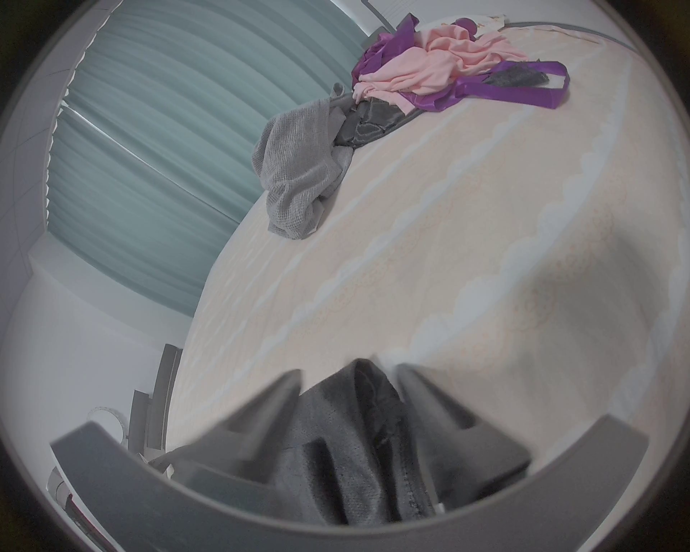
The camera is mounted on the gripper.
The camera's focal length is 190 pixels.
Looking through the camera, the spot at [192, 247] is about 1.44 m away.
Along the camera's viewing axis, the spot at [429, 172] is 0.13 m out.
The photo places the spot at [210, 331] at a depth of 0.39 m.
The camera depth at the spot at [282, 231] is 0.25 m.
Taking depth into account, the spot at [219, 384] and the spot at [251, 136] are 1.45 m apart.
